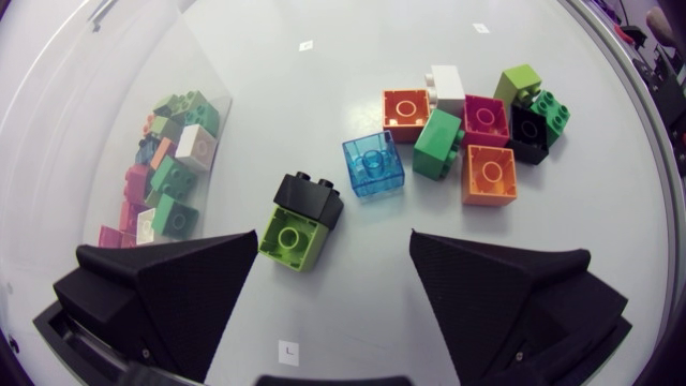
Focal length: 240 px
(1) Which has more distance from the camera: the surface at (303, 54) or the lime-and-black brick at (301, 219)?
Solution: surface at (303, 54)
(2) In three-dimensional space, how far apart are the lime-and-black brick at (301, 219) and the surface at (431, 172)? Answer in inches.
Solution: 3.3
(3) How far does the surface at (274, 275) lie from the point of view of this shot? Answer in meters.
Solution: 0.153
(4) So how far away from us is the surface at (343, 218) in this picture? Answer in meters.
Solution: 0.157
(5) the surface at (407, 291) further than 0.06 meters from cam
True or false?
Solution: True.
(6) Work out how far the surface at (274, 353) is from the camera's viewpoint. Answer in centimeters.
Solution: 13.1
